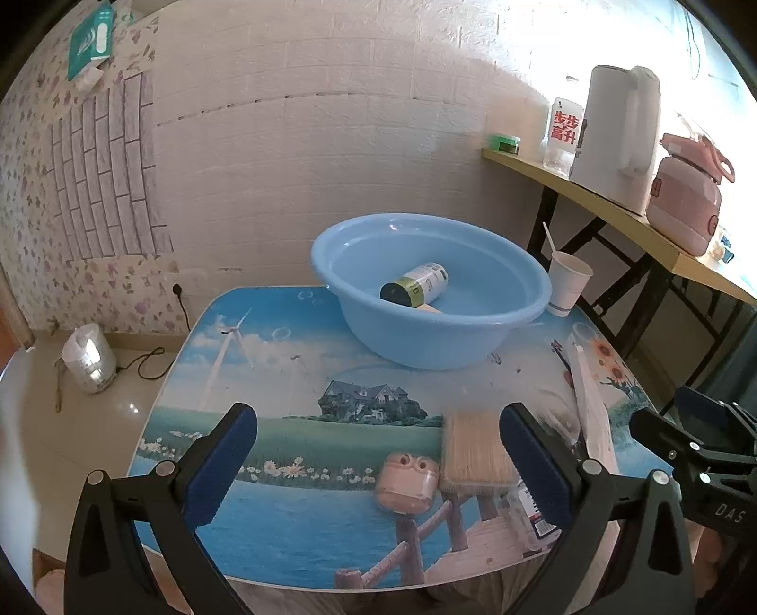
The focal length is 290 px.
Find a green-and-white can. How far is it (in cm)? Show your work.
Position in the image: (421, 285)
Edge pixels: (407, 272), (423, 303)
Span in pixels = √((423 - 407)² + (303 - 272)²) = 35 px
True span ≈ 4.1 cm
Distance from the camera = focal length × true span / span in pixels = 290 × 4.1 / 35 = 34.0 cm
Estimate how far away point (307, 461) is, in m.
0.202
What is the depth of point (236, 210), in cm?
67.2
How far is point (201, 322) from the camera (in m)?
0.325
